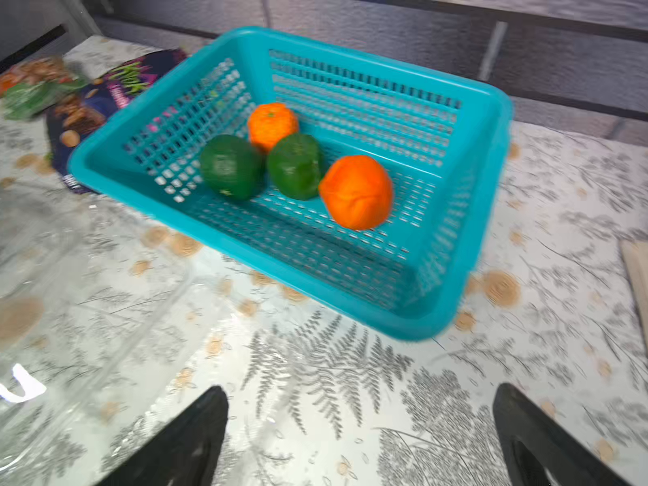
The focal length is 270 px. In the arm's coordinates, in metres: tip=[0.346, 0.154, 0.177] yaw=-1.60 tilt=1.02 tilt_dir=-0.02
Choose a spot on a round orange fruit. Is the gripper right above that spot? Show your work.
Round orange fruit: at (354, 188)
Spot straight below the gripper: (362, 415)
Error right in the picture ≈ -0.006 m
Error up in the picture ≈ 0.183 m
Picture right, in the arm's axes = (cos(yaw), sin(yaw)) = (cos(-1.60), sin(-1.60)) = (-0.029, -1.000)
Picture up, in the arm's axes = (-sin(yaw), cos(yaw)) = (1.000, -0.029)
Move = error right × picture right + error up × picture up = -0.006 × (-0.029, -1.000) + 0.183 × (1.000, -0.029) = (0.183, 0.001) m
Target = tip + move = (0.346, 0.154) + (0.183, 0.001) = (0.529, 0.155) m
Distance to move = √(0.183² + 0.001²) = 0.183 m
Lined up (within 0.02 m)? 0.183 ≥ 0.02, so no
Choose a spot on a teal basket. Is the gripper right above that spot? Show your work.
Teal basket: at (427, 120)
Spot straight below the gripper: (362, 415)
Error right in the picture ≈ 0.079 m
Error up in the picture ≈ 0.279 m
Picture right, in the arm's axes = (cos(yaw), sin(yaw)) = (cos(-1.60), sin(-1.60)) = (-0.029, -1.000)
Picture up, in the arm's axes = (-sin(yaw), cos(yaw)) = (1.000, -0.029)
Move = error right × picture right + error up × picture up = 0.079 × (-0.029, -1.000) + 0.279 × (1.000, -0.029) = (0.277, -0.087) m
Target = tip + move = (0.346, 0.154) + (0.277, -0.087) = (0.623, 0.067) m
Distance to move = √(0.277² + (-0.087)²) = 0.290 m
Lined up (within 0.02 m)? 0.290 ≥ 0.02, so no
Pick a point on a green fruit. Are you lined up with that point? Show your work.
Green fruit: at (230, 159)
Spot straight below the gripper: (362, 415)
Error right in the picture ≈ -0.139 m
Error up in the picture ≈ 0.217 m
Picture right, in the arm's axes = (cos(yaw), sin(yaw)) = (cos(-1.60), sin(-1.60)) = (-0.029, -1.000)
Picture up, in the arm's axes = (-sin(yaw), cos(yaw)) = (1.000, -0.029)
Move = error right × picture right + error up × picture up = -0.139 × (-0.029, -1.000) + 0.217 × (1.000, -0.029) = (0.221, 0.133) m
Target = tip + move = (0.346, 0.154) + (0.221, 0.133) = (0.567, 0.287) m
Distance to move = √(0.221² + 0.133²) = 0.258 m
Lined up (within 0.02 m)? 0.258 ≥ 0.02, so no
